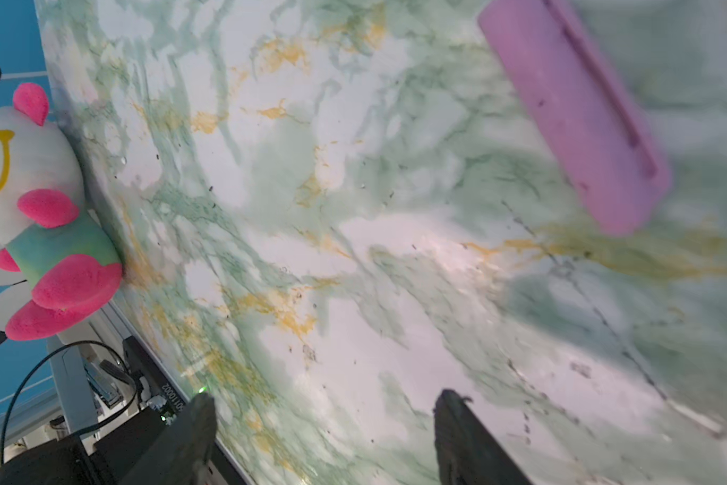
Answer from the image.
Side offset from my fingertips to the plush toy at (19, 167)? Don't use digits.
Left: two hundred forty-four millimetres.

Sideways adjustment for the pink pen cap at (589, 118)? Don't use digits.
Right: fifty-nine millimetres.

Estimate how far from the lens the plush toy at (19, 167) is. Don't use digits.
Two hundred eighty-eight millimetres.

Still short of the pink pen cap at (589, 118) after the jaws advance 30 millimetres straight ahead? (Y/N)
N.

